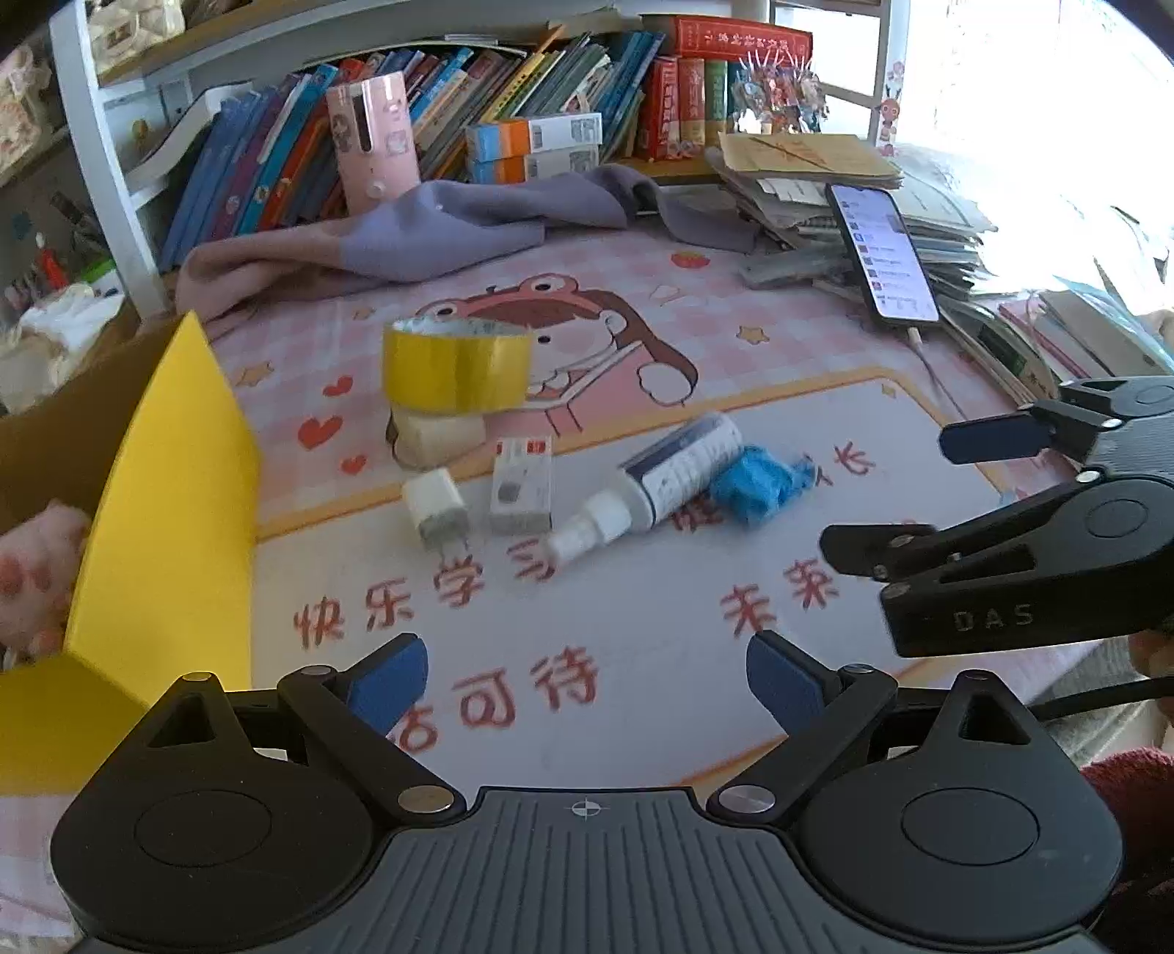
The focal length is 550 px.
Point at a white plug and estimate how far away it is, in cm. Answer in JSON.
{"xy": [434, 511], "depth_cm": 25.5}
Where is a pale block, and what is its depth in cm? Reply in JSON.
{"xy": [440, 439], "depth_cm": 29.4}
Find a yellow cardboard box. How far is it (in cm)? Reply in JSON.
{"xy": [168, 514], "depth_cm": 18.3}
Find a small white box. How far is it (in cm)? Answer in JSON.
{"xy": [522, 486], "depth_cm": 27.5}
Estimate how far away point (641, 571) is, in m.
0.260
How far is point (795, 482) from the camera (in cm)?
27.6
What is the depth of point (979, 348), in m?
0.365
